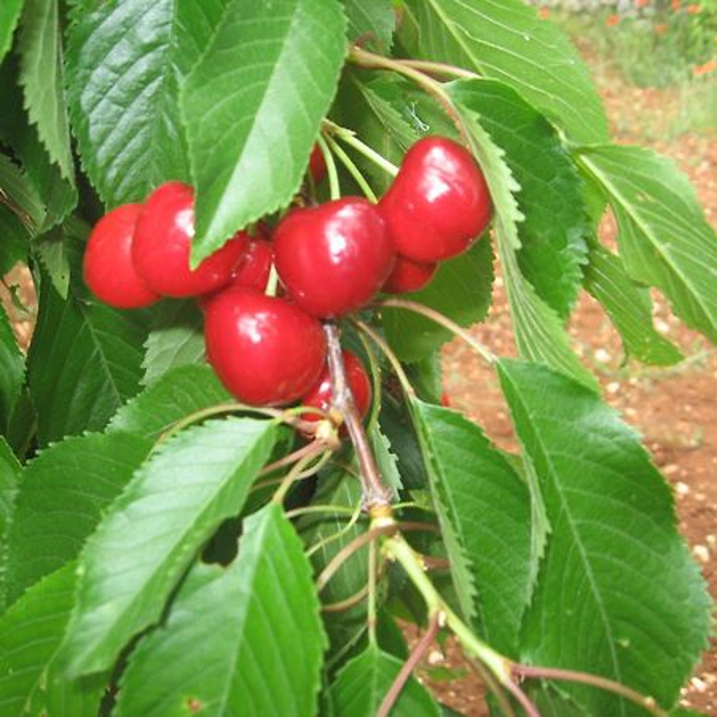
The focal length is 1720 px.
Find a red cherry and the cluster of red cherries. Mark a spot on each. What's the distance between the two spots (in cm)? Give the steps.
Red cherry: at (437, 201), depth ≈ 32.2 cm
Cluster of red cherries: at (301, 262), depth ≈ 32.3 cm
Difference in the image plane ≈ 2.8 cm
Depth difference = 32.3 − 32.2 = 0.1 cm
Straight-line distance = √(difference in the image plane² + depth difference²) = √(2.8² + 0.1²) = 2.8 cm
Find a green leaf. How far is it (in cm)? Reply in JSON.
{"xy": [521, 295], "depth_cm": 34.5}
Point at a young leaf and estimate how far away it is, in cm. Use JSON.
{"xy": [480, 521], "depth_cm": 35.6}
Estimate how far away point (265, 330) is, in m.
0.32
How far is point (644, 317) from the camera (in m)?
0.41
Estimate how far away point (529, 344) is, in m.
0.36
